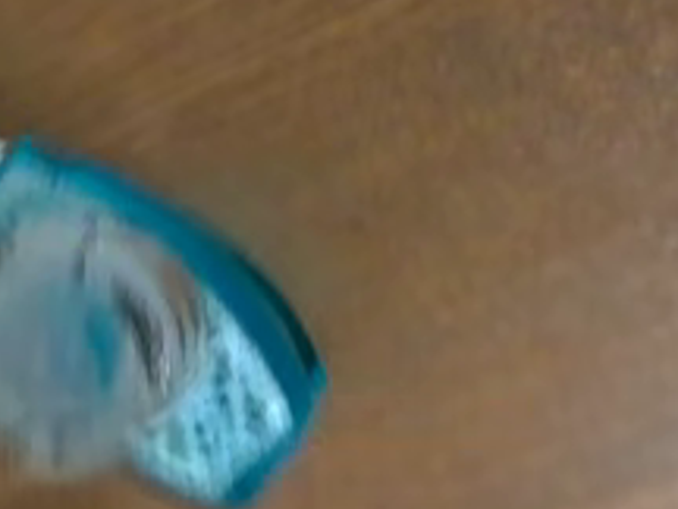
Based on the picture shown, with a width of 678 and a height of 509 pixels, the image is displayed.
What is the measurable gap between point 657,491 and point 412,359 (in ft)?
0.240

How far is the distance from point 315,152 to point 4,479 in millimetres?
134

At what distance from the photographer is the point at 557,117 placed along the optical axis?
0.297m

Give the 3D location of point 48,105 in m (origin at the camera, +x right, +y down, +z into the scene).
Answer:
(-0.086, -0.045, 0.295)

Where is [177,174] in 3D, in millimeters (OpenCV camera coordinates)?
(-48, -23, 295)

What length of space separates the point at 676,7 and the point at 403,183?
8.4 cm

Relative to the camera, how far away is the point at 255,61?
0.296 m

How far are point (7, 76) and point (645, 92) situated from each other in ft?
0.585

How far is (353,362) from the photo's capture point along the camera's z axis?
0.966 feet

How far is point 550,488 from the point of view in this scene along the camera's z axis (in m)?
0.294

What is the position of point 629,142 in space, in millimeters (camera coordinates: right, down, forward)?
(75, -29, 297)

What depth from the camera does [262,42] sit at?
0.973ft

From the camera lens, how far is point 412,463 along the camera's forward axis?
29.4 centimetres

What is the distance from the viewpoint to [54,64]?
296 mm

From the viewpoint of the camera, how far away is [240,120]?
0.296 m

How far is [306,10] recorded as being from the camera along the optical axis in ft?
0.974
